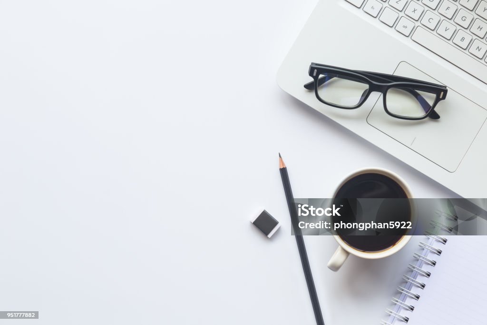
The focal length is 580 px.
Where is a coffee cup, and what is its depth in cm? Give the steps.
Position in the image: (371, 190)
Edge pixels: (336, 270), (381, 168)
Span in pixels = √((381 − 336)² + (270 − 168)²) = 111 px
Actual span ≈ 10.6 cm
Distance from the camera = focal length × actual span ÷ span in pixels = 580 × 10.6 ÷ 111 = 55.4 cm
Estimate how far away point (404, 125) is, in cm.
58.0
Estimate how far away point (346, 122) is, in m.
0.581
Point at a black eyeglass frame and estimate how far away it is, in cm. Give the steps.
Position in the image: (378, 86)
Edge pixels: (309, 75), (445, 97)
Span in pixels = √((445 − 309)² + (97 − 75)²) = 138 px
Actual span ≈ 13.7 cm
Distance from the camera = focal length × actual span ÷ span in pixels = 580 × 13.7 ÷ 138 = 57.6 cm
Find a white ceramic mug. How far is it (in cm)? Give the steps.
Position in the image: (349, 248)
Edge pixels: (336, 270), (391, 171)
Span in pixels = √((391 − 336)² + (270 − 171)²) = 113 px
Actual span ≈ 10.5 cm
Distance from the camera = focal length × actual span ÷ span in pixels = 580 × 10.5 ÷ 113 = 53.9 cm
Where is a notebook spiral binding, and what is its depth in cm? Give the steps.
Position in the image: (419, 269)
Edge pixels: (391, 324), (447, 212)
Span in pixels = √((447 − 391)² + (324 − 212)²) = 125 px
Actual span ≈ 12.5 cm
Distance from the camera = focal length × actual span ÷ span in pixels = 580 × 12.5 ÷ 125 = 58.0 cm
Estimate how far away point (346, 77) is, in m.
0.573
